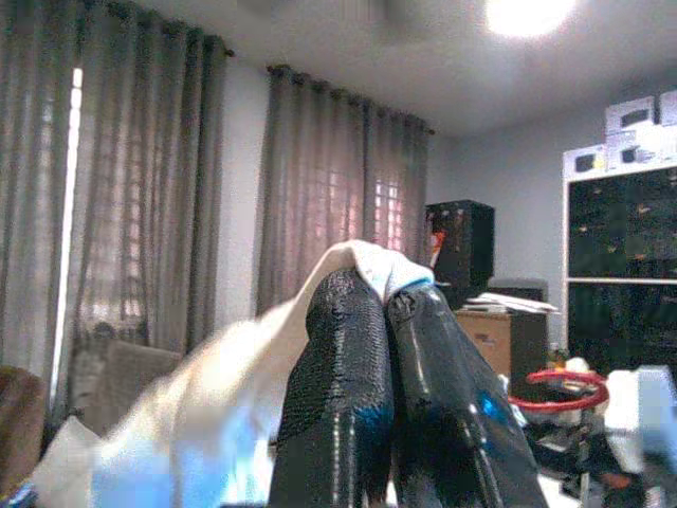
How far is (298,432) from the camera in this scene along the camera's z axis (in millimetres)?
60

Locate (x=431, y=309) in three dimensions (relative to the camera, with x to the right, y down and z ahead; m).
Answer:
(0.016, 0.009, 0.075)

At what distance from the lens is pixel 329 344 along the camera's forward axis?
6.8 cm

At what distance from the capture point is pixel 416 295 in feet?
0.262

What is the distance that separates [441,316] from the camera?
0.074 metres

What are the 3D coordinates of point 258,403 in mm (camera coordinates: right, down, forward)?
(-22, 40, 116)

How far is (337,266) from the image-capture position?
0.312 ft

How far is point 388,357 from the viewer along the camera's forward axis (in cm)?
6.8

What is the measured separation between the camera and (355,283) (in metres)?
0.083

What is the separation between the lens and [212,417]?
0.123 meters

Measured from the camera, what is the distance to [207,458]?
12.0 centimetres

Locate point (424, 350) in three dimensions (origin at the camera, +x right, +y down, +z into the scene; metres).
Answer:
(0.013, 0.015, 0.067)
